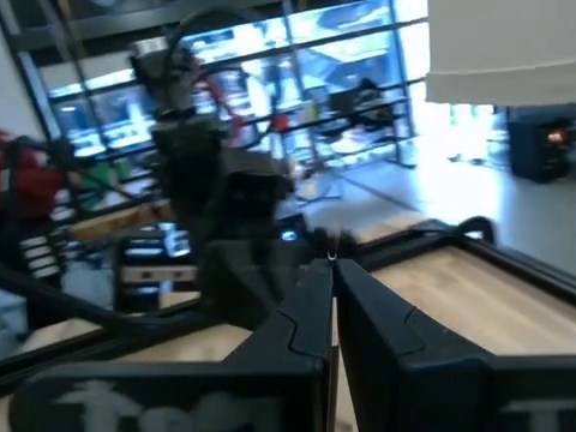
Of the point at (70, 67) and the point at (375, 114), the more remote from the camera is the point at (375, 114).
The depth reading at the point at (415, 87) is 182.3 in.
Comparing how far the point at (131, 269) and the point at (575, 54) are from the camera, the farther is the point at (131, 269).
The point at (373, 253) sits 25.4 in from the camera.
